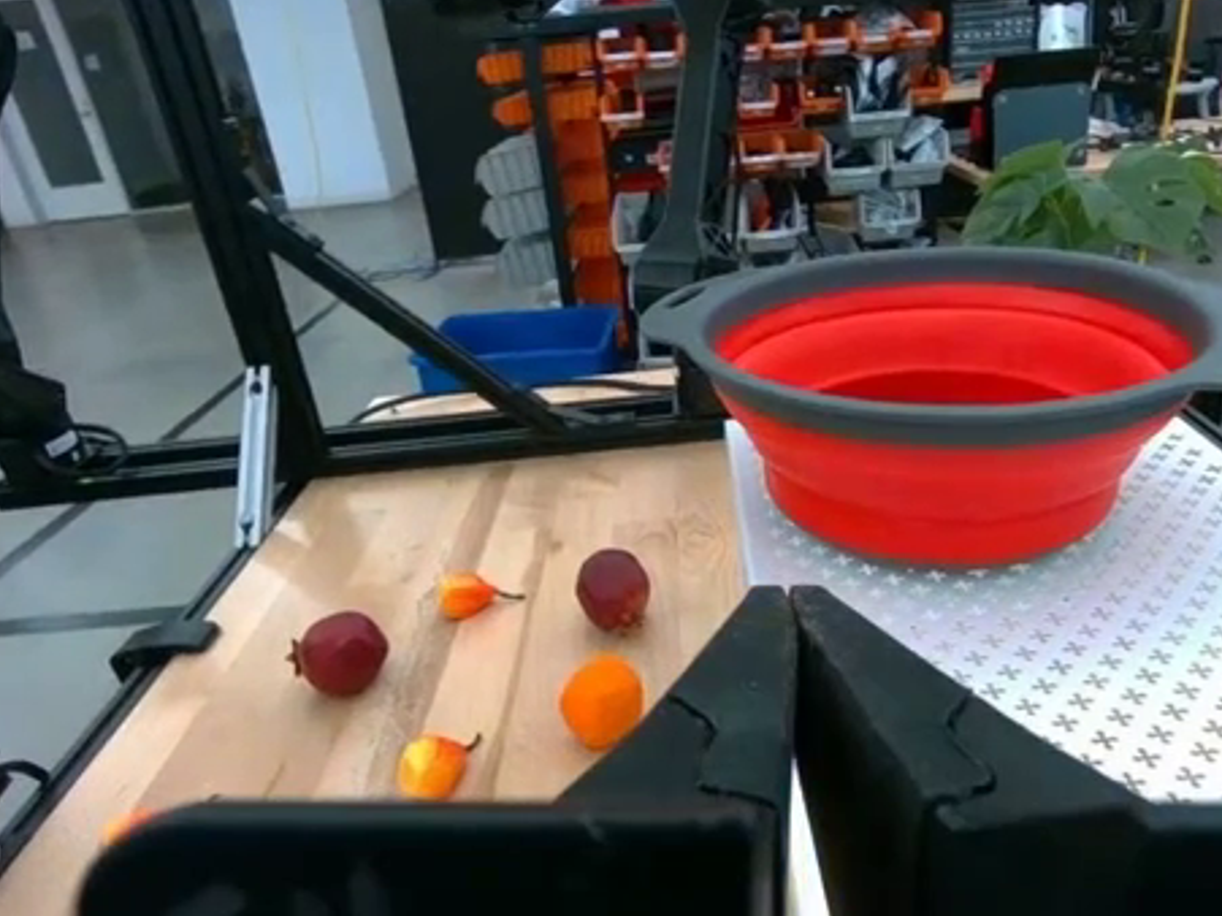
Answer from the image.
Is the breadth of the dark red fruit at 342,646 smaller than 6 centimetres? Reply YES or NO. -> YES
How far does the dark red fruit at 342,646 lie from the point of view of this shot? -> 0.495 metres
